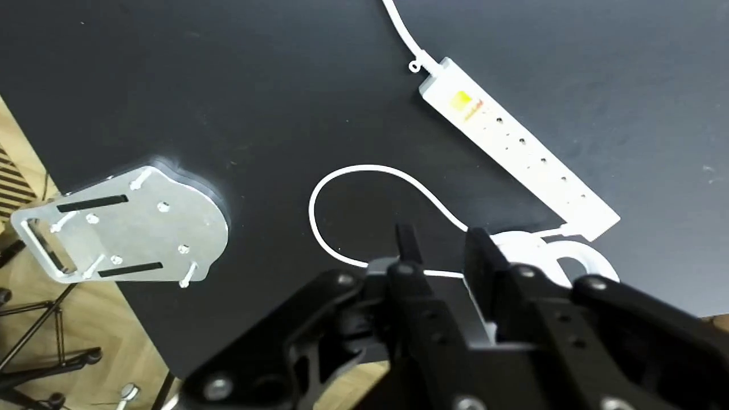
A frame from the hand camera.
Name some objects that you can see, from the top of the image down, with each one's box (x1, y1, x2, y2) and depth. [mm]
white power strip: [419, 58, 620, 241], 478 mm
silver metal plate: [11, 166, 228, 288], 572 mm

